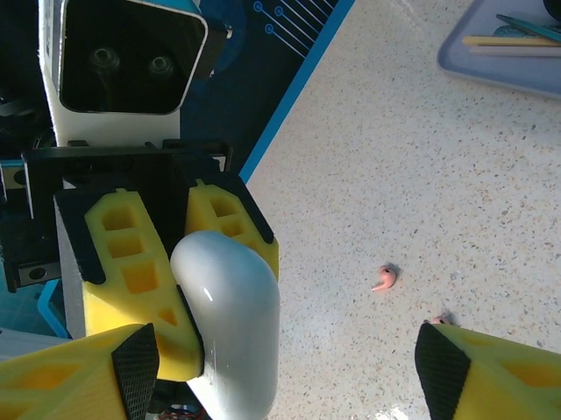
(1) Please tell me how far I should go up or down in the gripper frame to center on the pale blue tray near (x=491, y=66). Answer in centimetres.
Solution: up 5.3 cm
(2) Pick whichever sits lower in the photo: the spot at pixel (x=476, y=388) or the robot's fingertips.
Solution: the spot at pixel (x=476, y=388)
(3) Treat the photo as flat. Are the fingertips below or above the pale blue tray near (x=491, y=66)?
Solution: below
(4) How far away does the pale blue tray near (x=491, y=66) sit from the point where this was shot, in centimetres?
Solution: 36.1 cm
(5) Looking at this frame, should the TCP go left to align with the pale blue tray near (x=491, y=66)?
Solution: nope
